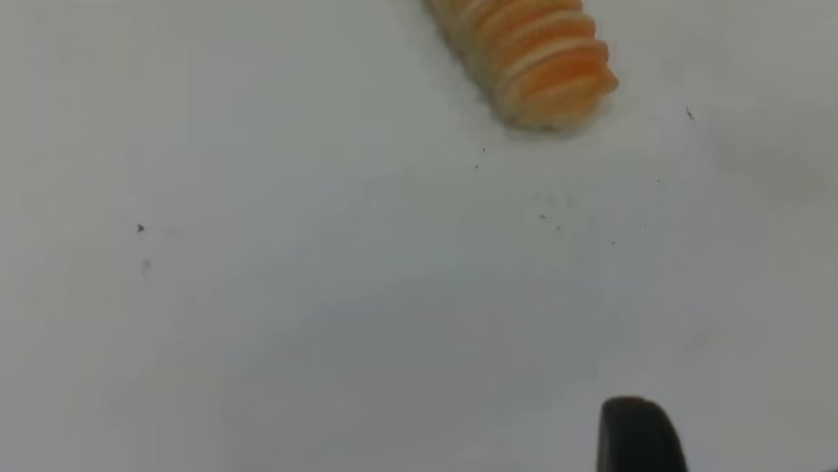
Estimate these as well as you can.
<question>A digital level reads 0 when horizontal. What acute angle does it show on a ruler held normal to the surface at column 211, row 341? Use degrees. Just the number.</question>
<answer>90</answer>
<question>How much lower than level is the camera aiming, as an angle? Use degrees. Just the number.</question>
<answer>62</answer>
